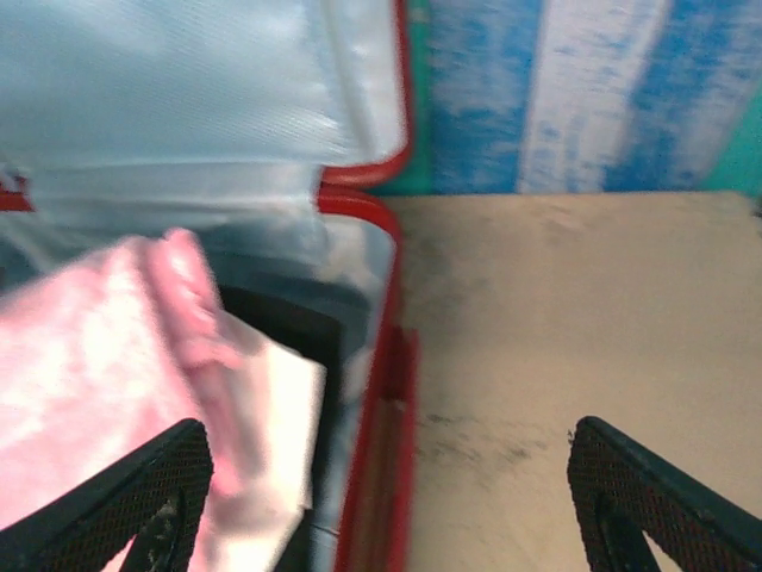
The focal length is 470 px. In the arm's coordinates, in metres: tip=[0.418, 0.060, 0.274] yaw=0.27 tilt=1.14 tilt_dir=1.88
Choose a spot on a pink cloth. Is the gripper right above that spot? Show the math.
Pink cloth: at (97, 359)
Going straight down, the gripper lands: below the image
Error right in the image ≈ -0.160 m
Error up in the image ≈ 0.081 m
Image right, in the arm's axes = (cos(yaw), sin(yaw)) = (cos(0.27), sin(0.27)) = (0.964, 0.267)
Image up, in the arm's axes = (-sin(yaw), cos(yaw)) = (-0.267, 0.964)
Move = error right * image right + error up * image up = -0.160 * (0.964, 0.267) + 0.081 * (-0.267, 0.964) = (-0.176, 0.035) m
Goal = tip + move = (0.418, 0.060) + (-0.176, 0.035) = (0.242, 0.095) m
Distance to move = sqrt((-0.176)^2 + 0.035^2) = 0.179 m
Lined up (within 0.02 m)? 0.179 >= 0.02, so no
